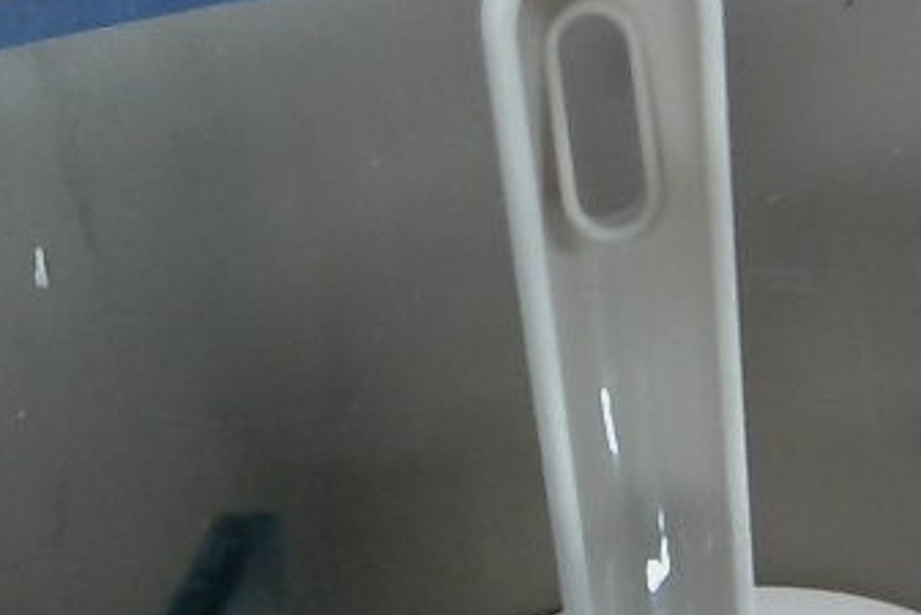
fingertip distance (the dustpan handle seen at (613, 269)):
42 mm
